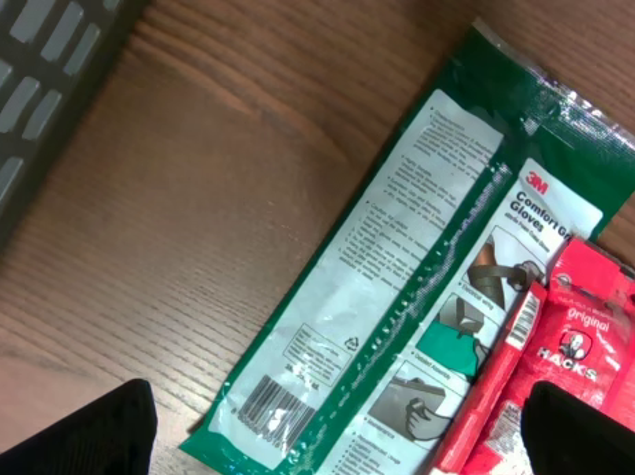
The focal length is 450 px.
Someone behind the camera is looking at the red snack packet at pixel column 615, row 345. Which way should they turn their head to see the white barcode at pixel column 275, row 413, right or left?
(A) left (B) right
A
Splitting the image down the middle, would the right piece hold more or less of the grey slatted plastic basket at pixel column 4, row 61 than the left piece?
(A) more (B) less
B
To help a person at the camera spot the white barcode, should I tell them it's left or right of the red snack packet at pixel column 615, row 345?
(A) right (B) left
B
